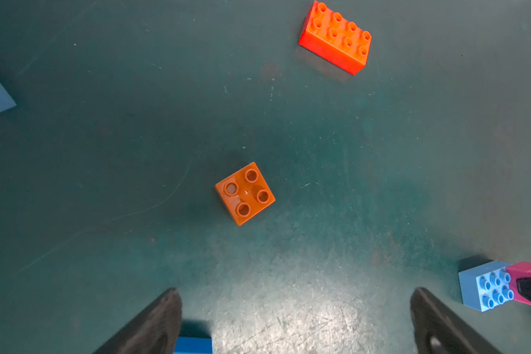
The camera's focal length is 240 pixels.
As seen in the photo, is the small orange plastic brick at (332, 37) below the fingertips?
No.
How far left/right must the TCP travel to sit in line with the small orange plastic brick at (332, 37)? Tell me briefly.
0.032 m right, more or less.
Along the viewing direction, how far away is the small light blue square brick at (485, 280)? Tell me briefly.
Looks like 0.231 m.
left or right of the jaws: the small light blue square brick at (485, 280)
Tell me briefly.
Confirmed: right.
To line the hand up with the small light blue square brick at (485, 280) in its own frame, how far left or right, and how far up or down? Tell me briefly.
It's 0.185 m right and 0.104 m down.
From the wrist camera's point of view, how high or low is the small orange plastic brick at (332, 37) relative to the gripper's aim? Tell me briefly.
About 0.095 m up.
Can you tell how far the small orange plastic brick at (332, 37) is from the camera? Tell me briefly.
Its depth is about 0.208 m.
